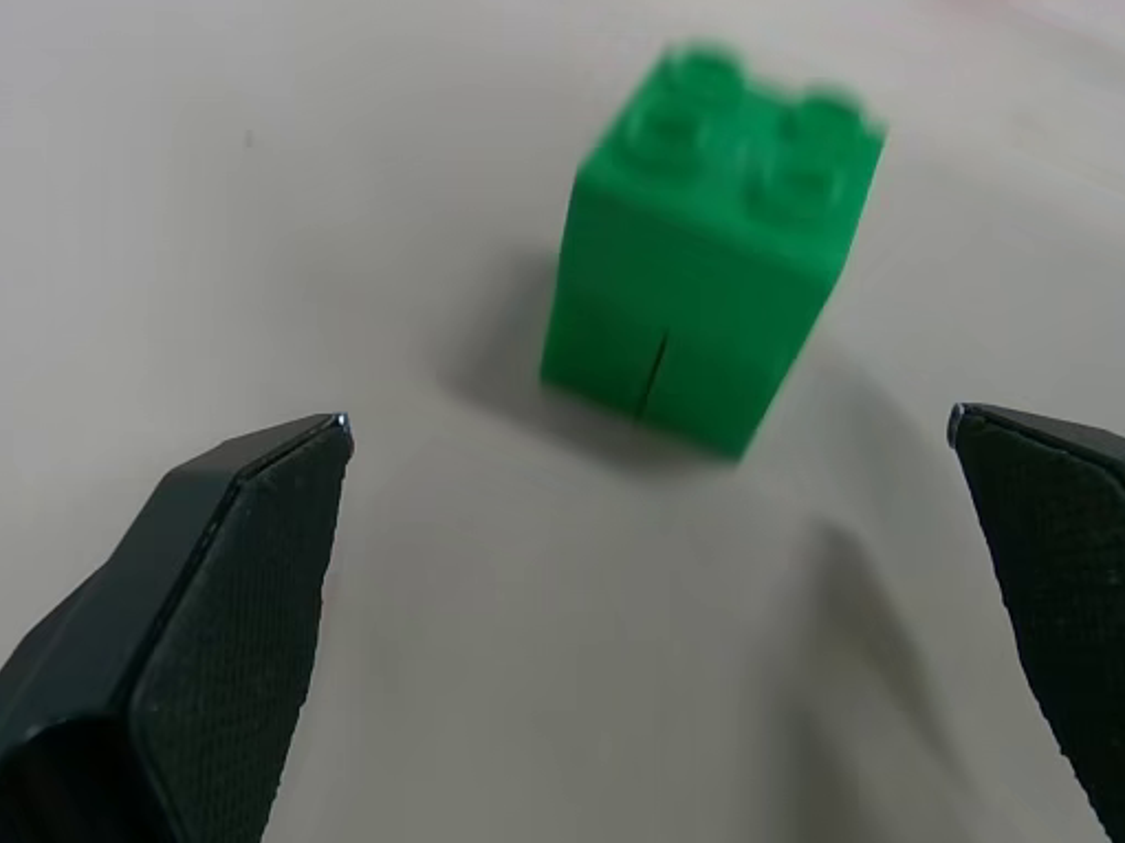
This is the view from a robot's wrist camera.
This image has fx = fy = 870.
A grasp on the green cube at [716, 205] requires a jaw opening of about 3.0 cm.
